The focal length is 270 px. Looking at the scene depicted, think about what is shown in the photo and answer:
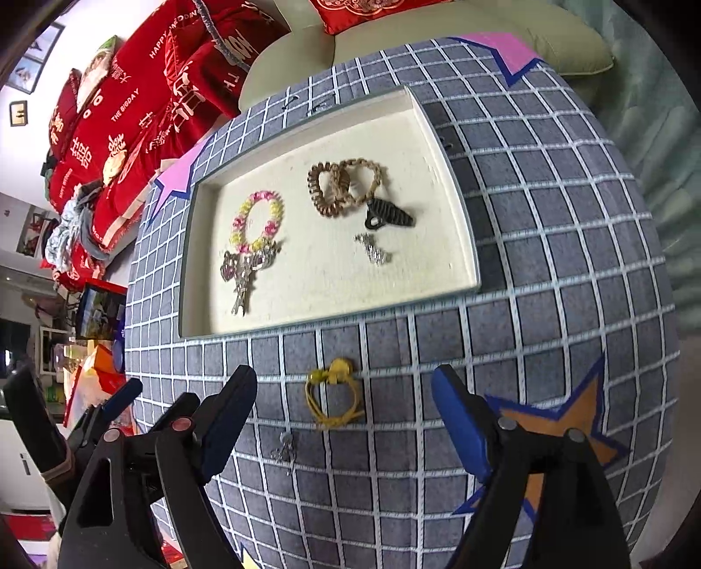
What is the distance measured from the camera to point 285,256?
0.806 ft

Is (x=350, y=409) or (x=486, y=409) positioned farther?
(x=350, y=409)

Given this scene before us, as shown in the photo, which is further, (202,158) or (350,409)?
(202,158)

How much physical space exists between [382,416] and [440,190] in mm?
185

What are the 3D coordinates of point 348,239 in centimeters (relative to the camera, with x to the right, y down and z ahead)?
(0.4, -5.0, 22.2)

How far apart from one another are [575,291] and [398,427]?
0.558ft

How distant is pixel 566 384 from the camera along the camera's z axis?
137 millimetres

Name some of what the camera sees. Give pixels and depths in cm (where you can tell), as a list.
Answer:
- small silver charm (285, 451): 21.5 cm
- tray (465, 245)
- grid-cloth worktop (548, 262): 15.8 cm

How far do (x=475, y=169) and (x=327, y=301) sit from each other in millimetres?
171

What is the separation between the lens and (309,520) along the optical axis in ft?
0.63

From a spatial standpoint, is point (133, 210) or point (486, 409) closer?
point (486, 409)

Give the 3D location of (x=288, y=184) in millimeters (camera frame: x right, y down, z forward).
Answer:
(-58, -121, 263)

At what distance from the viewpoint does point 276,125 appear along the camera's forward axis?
302mm

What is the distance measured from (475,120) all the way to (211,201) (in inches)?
13.07

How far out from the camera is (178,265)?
33.2 centimetres

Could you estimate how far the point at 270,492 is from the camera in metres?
0.21

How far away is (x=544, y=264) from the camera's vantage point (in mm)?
159

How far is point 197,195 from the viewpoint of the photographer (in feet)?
0.98
